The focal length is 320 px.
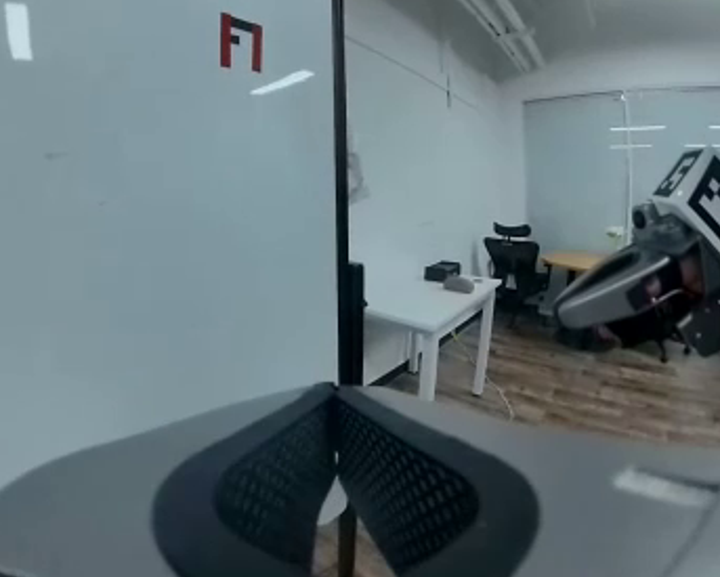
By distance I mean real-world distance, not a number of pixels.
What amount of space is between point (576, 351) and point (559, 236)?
3.882 ft

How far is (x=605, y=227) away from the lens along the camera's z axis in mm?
2661

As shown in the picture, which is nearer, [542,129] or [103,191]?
[103,191]

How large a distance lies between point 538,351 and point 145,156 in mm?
2977

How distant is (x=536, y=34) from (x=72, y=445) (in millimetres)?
4268

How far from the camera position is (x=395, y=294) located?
5.596 ft

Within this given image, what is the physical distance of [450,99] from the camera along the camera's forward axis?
2303 mm

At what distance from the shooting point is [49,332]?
174 mm

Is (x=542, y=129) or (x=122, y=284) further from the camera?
(x=542, y=129)

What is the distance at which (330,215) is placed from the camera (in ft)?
1.236

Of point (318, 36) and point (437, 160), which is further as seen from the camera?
point (437, 160)

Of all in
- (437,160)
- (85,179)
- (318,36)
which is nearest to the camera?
(85,179)

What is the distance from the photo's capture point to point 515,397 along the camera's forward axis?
202.0cm

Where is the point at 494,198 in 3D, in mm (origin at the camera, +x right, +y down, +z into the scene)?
(1431, -910, 3155)

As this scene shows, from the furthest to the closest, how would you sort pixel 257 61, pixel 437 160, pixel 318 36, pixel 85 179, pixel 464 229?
1. pixel 464 229
2. pixel 437 160
3. pixel 318 36
4. pixel 257 61
5. pixel 85 179

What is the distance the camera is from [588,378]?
6.997 ft

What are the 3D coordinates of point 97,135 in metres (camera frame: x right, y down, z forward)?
(-0.195, -0.108, 0.170)

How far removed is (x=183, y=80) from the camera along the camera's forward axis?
8.19 inches

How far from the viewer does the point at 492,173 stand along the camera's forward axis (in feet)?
9.950

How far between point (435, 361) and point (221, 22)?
4.518 ft

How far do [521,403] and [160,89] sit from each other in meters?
2.312

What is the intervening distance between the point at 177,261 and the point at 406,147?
1991mm

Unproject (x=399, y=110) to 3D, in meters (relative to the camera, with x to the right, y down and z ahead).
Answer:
(0.285, -1.151, 1.861)
